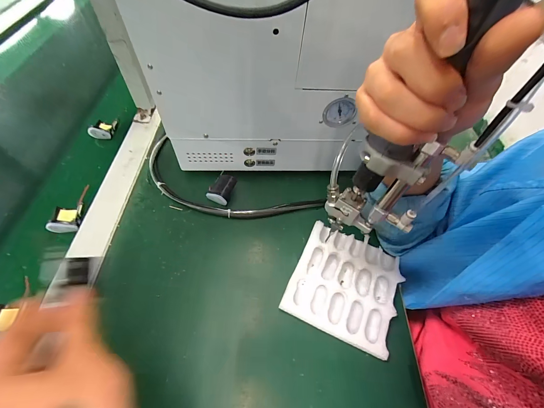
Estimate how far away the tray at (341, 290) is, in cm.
32.8
